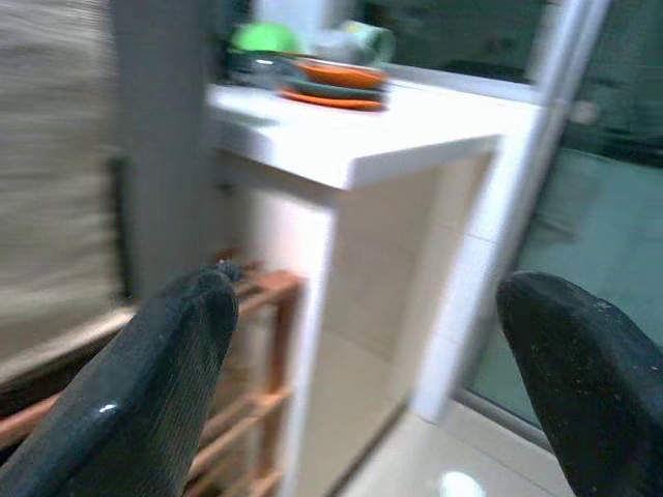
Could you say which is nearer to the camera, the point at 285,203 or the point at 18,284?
the point at 18,284

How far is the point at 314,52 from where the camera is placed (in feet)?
2.90

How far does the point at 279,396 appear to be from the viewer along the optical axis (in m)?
0.59

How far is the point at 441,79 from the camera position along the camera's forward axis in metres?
0.99

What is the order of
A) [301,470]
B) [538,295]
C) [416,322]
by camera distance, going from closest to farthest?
[538,295], [301,470], [416,322]

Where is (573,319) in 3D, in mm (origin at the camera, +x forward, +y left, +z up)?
(73, -42, -12)

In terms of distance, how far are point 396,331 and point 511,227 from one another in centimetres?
38.7

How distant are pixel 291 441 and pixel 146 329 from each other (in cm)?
63.9

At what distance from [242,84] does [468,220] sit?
0.57 meters

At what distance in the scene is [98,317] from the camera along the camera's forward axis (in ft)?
1.13

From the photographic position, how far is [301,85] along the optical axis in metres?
0.80

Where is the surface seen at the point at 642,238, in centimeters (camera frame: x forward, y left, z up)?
(93.4, -69.2, 2.1)

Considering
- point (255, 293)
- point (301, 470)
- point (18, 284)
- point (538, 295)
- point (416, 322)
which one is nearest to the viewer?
point (538, 295)

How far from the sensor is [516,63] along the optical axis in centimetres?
95.4

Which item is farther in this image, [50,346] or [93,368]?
[50,346]

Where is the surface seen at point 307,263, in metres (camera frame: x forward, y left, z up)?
(0.518, 0.031, -0.019)

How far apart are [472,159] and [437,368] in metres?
0.60

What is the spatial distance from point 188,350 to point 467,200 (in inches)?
35.45

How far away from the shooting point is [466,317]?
106.3cm

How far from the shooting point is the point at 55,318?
32.3 centimetres

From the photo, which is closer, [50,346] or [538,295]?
[538,295]

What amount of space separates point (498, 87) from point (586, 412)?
3.221 feet

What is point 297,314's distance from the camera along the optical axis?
0.54m
